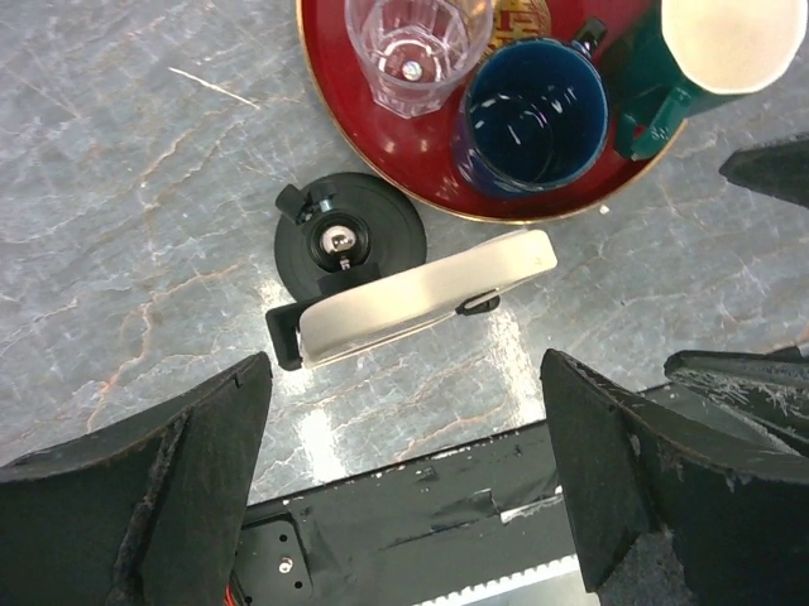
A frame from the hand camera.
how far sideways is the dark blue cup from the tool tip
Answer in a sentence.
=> Measured left/right from the fingertips, the dark blue cup sits 9.2 cm to the right.
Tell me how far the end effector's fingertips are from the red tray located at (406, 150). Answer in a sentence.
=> The red tray is located 25.8 cm from the end effector's fingertips.
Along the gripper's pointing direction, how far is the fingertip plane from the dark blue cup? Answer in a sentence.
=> Counting only the direction the gripper points, the dark blue cup is ahead of the jaw tips by 25.5 cm.
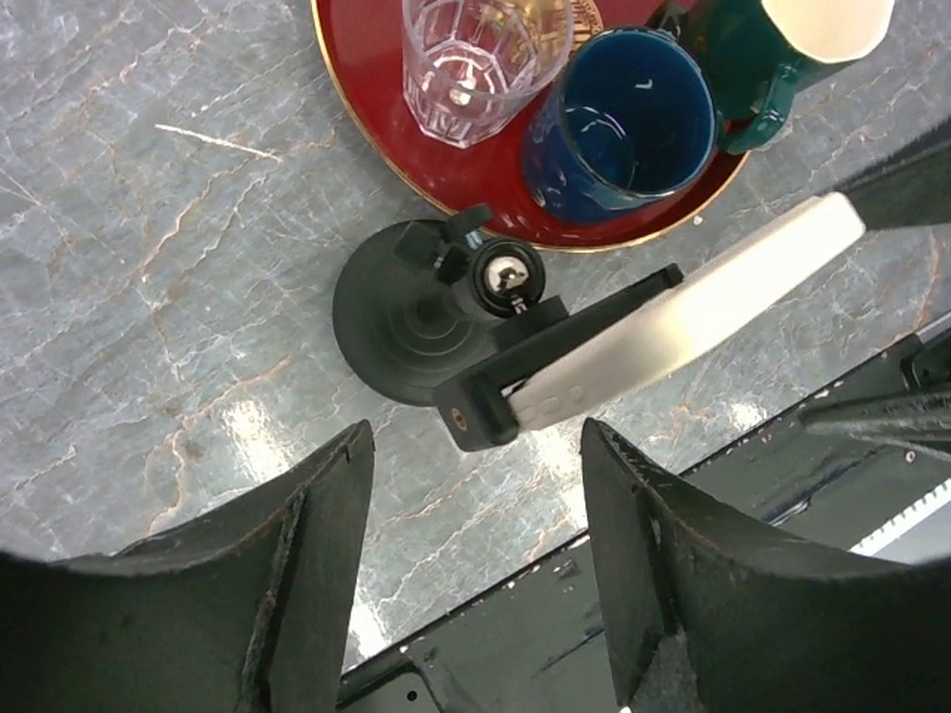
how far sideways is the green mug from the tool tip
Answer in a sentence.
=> Measured left/right from the fingertips, the green mug sits 14.6 cm to the right.
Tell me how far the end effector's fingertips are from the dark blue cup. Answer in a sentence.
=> The dark blue cup is located 29.0 cm from the end effector's fingertips.
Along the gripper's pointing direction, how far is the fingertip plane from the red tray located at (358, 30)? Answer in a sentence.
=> Counting only the direction the gripper points, the red tray is ahead of the jaw tips by 29.3 cm.
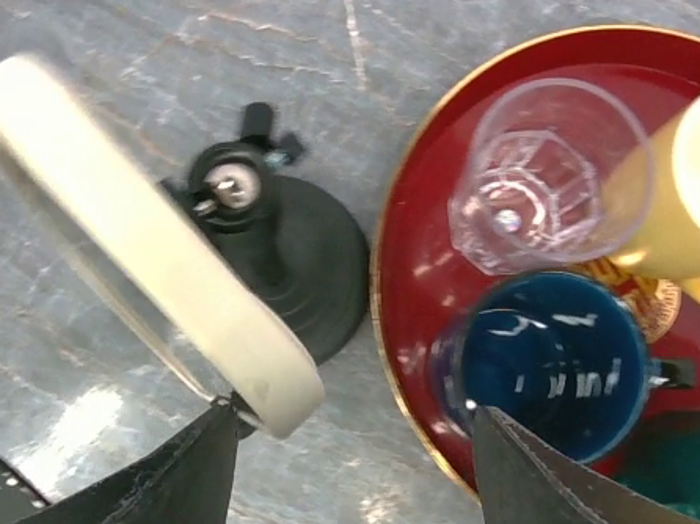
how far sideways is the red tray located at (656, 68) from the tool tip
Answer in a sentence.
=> Measured left/right from the fingertips, the red tray sits 18.4 cm to the right.
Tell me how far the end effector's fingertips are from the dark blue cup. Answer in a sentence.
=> The dark blue cup is located 22.0 cm from the end effector's fingertips.
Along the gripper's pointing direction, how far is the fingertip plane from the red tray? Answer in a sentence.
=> Counting only the direction the gripper points, the red tray is ahead of the jaw tips by 28.2 cm.
